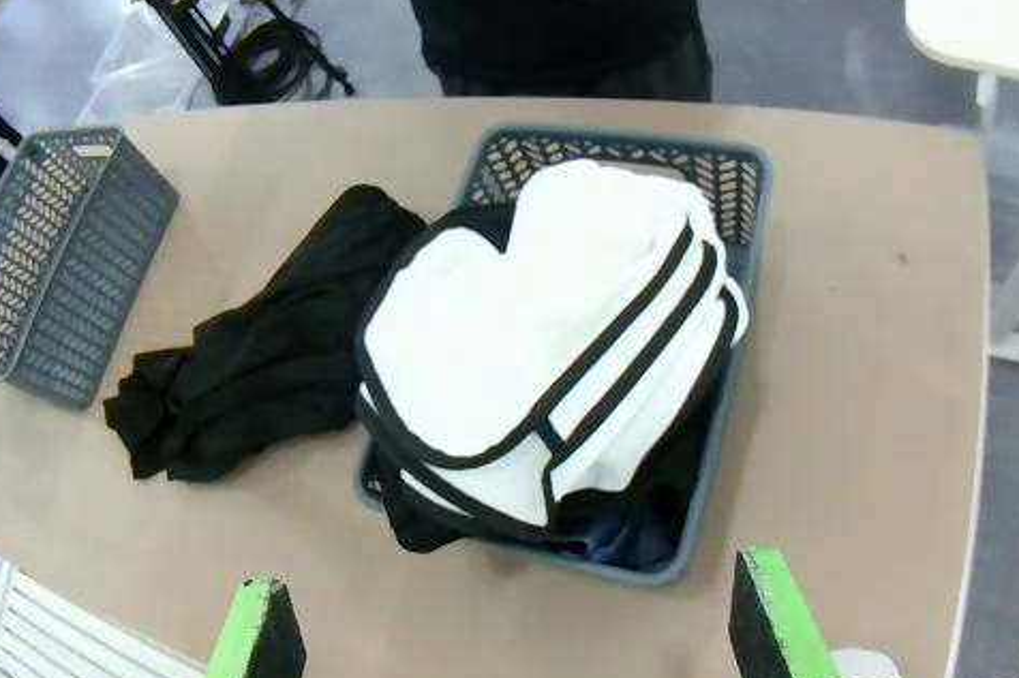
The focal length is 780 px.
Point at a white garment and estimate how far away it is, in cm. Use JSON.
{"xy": [576, 334], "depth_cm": 39.8}
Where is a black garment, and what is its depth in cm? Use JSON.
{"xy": [266, 375], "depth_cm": 63.3}
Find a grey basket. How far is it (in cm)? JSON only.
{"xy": [1, 313], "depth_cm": 80.0}
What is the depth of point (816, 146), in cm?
63.6
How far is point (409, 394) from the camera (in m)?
0.41
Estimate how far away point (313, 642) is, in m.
0.60
